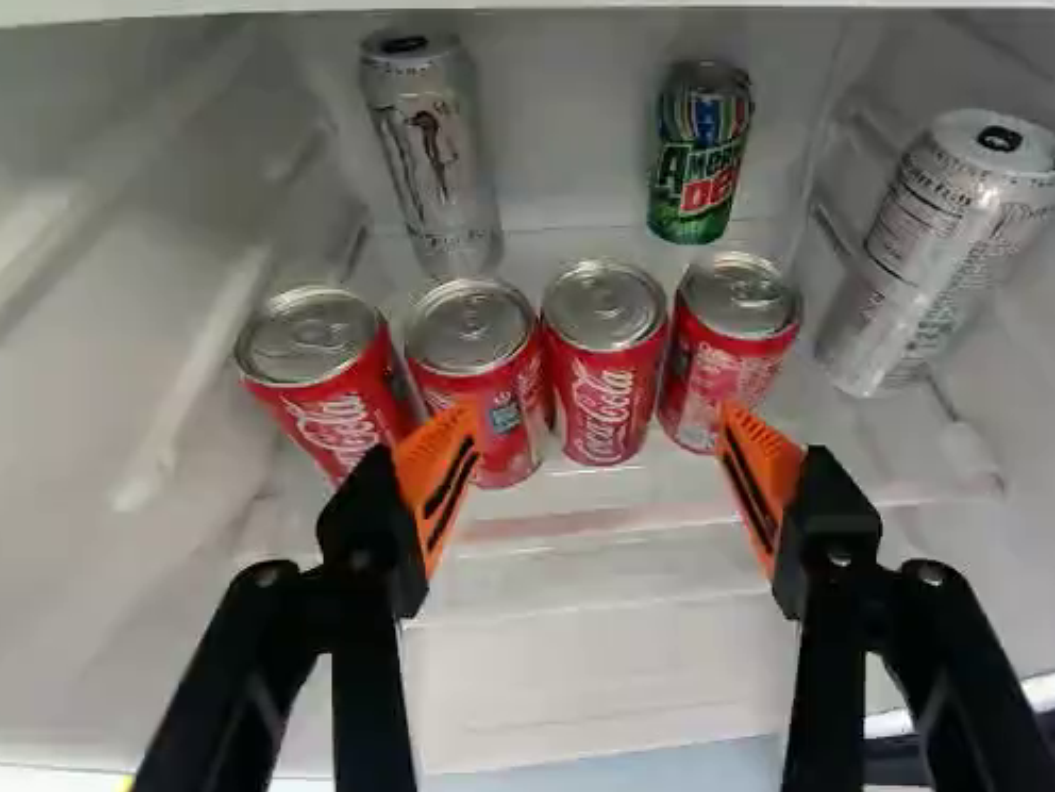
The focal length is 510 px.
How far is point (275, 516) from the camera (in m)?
0.256
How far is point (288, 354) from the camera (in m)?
0.199
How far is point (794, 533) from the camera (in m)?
0.124
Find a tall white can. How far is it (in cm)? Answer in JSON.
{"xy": [945, 254], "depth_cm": 22.8}
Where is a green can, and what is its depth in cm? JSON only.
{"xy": [702, 154], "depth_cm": 34.3}
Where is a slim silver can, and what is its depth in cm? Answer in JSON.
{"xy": [434, 158], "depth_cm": 29.9}
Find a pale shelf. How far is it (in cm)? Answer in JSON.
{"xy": [673, 514], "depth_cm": 26.6}
